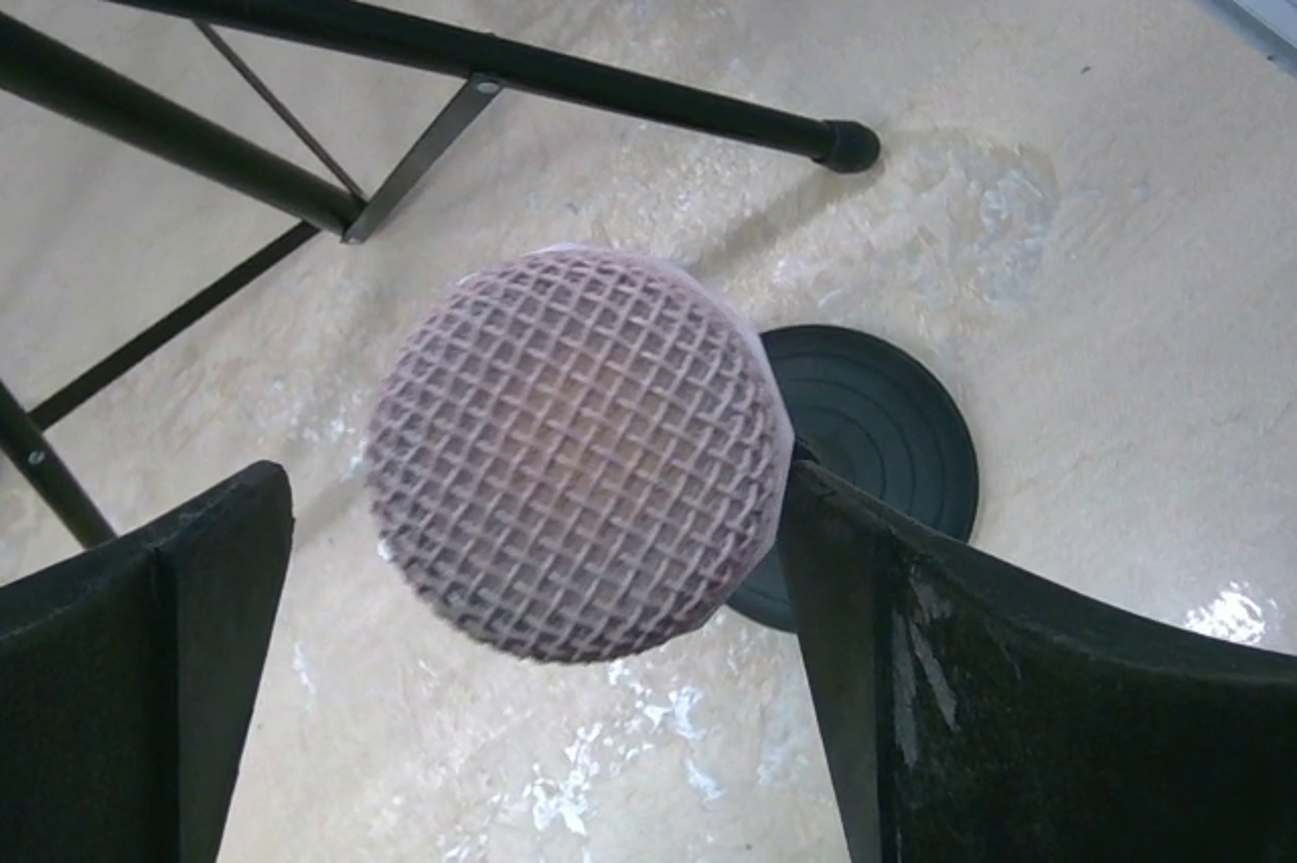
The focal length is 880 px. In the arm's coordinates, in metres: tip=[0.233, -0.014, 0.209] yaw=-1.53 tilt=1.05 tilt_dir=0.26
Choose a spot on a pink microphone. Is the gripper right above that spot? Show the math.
Pink microphone: at (578, 452)
Spot straight below the gripper: (531, 480)
Gap right in the picture ≈ 0.021 m
Gap up in the picture ≈ 0.003 m
Picture right, in the arm's axes = (cos(yaw), sin(yaw)) = (cos(-1.53), sin(-1.53)) = (0.041, -0.999)
Picture up, in the arm's axes = (-sin(yaw), cos(yaw)) = (0.999, 0.041)
Move = gap right × picture right + gap up × picture up = 0.021 × (0.041, -0.999) + 0.003 × (0.999, 0.041) = (0.004, -0.021) m
Goal = tip + move = (0.233, -0.014) + (0.004, -0.021) = (0.237, -0.035) m
Distance to move = √(0.004² + (-0.021)²) = 0.021 m
Lined up (within 0.02 m)? 0.021 ≥ 0.02, so no
